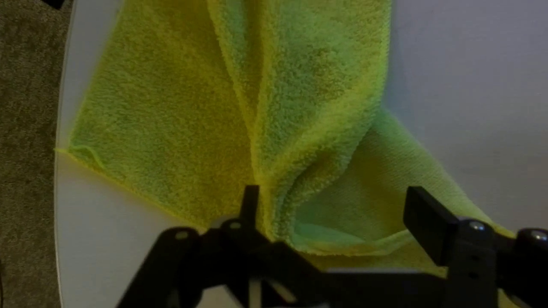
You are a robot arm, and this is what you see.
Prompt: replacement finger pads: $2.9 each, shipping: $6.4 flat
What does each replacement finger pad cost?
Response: Each replacement finger pad costs $2.9.

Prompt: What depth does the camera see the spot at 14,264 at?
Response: 106.8 cm.

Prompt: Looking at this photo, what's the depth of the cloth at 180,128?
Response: 20.2 cm.

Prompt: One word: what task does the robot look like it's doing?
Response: Folding

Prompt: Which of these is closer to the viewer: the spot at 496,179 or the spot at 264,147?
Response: The spot at 264,147.

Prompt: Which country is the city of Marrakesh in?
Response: Morocco

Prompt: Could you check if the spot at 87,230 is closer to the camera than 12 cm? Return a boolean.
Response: False

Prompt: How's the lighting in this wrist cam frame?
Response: It's dim, with the gripper showing up almost as a silhouette.

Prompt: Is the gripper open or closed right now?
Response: Open, fingers spread apart

